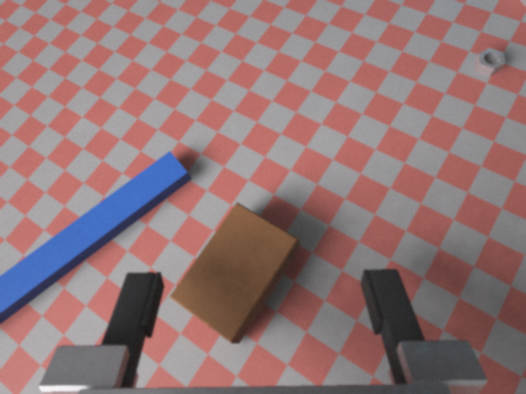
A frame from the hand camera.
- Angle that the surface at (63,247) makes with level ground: 0 degrees
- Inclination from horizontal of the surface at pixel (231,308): 0 degrees
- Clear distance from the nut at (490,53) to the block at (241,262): 144 millimetres
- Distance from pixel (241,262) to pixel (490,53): 181 millimetres
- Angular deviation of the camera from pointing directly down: 23 degrees
